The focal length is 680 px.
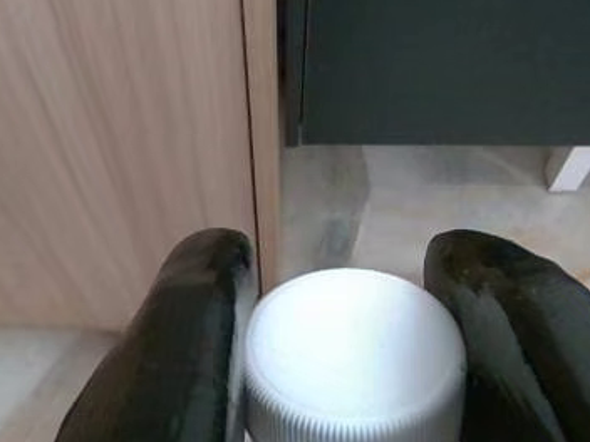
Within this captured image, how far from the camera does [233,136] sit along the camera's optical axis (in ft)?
1.66

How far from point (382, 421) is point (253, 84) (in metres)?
0.39

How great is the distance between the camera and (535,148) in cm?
100.6

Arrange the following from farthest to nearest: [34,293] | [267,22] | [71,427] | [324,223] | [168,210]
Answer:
[324,223]
[34,293]
[168,210]
[267,22]
[71,427]

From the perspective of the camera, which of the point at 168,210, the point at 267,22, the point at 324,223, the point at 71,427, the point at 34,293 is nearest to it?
the point at 71,427

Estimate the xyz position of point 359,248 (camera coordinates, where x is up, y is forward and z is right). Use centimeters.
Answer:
(-3.6, 91.6, 8.3)

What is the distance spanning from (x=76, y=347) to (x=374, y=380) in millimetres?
832

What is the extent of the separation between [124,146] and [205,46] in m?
0.14

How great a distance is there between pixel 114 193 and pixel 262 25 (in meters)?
0.25

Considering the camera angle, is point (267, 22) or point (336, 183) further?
point (336, 183)

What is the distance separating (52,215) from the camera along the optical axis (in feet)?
2.02

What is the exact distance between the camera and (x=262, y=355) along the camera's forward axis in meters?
0.08

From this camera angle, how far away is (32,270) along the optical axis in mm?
731

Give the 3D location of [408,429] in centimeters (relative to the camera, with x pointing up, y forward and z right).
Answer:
(-2.3, 7.7, 1.2)

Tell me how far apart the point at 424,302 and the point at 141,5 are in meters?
0.34

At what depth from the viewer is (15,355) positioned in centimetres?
83.8

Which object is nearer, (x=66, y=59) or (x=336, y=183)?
(x=66, y=59)

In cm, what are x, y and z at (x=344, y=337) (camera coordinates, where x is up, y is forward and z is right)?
(-1.4, 8.4, 0.6)

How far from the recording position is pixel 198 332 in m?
0.07

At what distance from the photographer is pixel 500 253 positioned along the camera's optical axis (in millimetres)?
87

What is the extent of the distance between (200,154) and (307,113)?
21.6 centimetres

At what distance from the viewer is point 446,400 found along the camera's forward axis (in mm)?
79

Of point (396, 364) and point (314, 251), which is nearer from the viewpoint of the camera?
point (396, 364)
